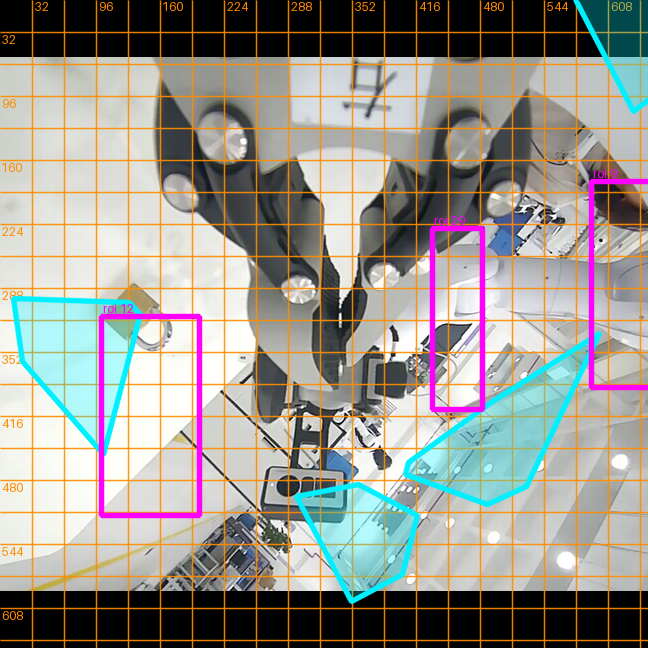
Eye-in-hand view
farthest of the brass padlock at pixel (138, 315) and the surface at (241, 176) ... the brass padlock at pixel (138, 315)
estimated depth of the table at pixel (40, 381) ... 302 millimetres
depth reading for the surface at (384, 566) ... 5105 millimetres
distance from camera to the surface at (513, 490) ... 4256 millimetres
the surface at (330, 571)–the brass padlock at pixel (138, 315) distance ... 6236 millimetres
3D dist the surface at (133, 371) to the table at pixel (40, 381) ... 104 millimetres
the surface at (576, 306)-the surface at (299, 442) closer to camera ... the surface at (299, 442)
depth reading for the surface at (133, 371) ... 402 millimetres
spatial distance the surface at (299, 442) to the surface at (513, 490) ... 5341 millimetres
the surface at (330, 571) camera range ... 4987 millimetres
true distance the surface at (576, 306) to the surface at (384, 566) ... 6311 millimetres
